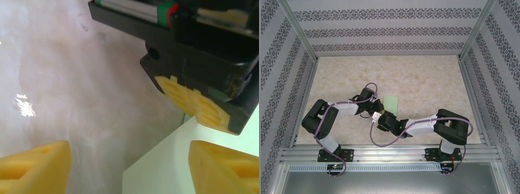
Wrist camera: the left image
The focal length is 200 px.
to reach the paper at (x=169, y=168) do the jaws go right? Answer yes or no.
Yes.
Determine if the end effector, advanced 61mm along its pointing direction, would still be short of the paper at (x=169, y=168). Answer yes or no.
No.
